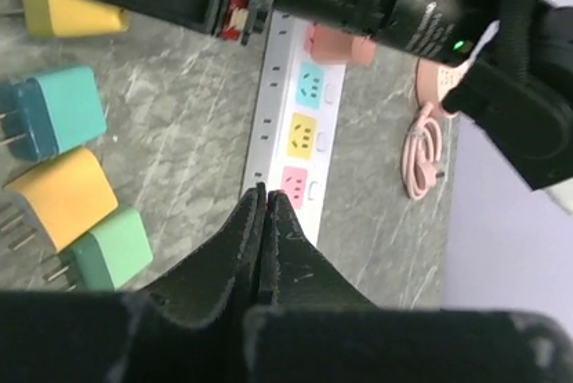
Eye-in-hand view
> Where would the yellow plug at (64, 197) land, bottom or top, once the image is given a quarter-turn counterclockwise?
bottom
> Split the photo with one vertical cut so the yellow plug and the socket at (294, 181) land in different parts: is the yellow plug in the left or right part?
left
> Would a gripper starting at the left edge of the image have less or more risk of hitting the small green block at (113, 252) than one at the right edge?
more
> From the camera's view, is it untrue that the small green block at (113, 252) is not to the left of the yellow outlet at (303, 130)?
yes
